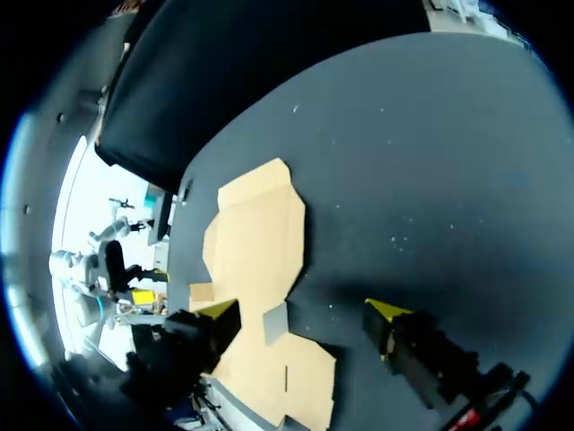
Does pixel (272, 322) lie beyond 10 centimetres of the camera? Yes.
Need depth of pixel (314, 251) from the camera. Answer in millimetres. Around 191 millimetres.
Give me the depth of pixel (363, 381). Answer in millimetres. Around 127 millimetres.
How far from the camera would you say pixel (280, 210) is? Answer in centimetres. Around 23.2 centimetres.
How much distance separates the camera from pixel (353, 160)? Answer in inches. Around 7.0 inches.
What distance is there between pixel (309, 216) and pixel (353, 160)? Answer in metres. Around 0.077 metres.
